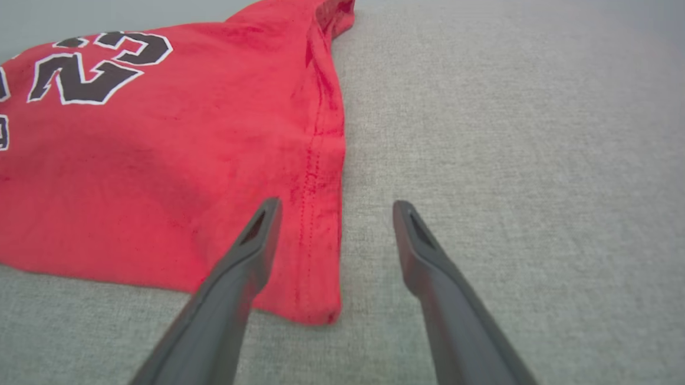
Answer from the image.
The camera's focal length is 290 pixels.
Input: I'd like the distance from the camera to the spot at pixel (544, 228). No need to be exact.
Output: Roughly 13 cm
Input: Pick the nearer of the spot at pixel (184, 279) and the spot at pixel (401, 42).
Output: The spot at pixel (184, 279)
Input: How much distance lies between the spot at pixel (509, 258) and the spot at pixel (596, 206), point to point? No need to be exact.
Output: Roughly 5 cm
